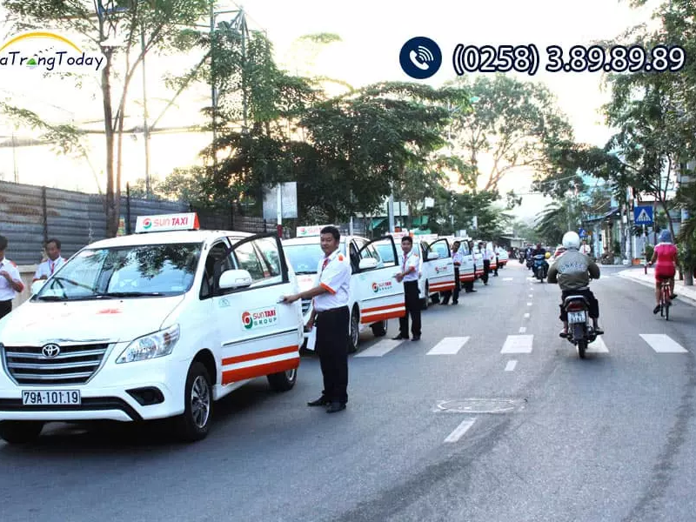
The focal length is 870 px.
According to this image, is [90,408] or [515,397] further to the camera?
[515,397]

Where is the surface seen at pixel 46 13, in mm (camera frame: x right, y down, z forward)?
(-4344, -3567, 12471)

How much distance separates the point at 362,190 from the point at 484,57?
5061 mm

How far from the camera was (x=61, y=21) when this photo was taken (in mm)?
12855

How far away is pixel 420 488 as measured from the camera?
5.88 metres

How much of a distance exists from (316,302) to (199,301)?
1633mm

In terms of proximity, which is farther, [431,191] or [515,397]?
[431,191]

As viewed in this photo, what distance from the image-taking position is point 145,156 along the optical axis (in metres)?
23.4

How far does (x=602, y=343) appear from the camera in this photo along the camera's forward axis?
14.4 metres

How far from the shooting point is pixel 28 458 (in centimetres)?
734

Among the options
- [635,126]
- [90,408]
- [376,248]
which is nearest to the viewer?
[90,408]

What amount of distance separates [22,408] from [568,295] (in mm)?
8313

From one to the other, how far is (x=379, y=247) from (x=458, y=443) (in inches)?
474

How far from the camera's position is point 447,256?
25.2 metres

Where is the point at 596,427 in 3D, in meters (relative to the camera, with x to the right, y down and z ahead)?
(2.20, 1.47, 7.74)

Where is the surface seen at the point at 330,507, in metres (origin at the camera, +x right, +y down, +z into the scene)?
(-0.11, 1.56, 5.50)

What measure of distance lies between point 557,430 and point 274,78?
1360cm

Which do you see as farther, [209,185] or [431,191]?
[431,191]

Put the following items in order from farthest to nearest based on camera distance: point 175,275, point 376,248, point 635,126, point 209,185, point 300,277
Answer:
point 635,126 → point 209,185 → point 376,248 → point 300,277 → point 175,275

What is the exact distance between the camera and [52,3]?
12.3 meters

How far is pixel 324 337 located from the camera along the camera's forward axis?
9.12m

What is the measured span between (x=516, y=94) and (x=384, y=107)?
39.6 m

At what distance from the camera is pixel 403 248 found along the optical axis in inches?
612
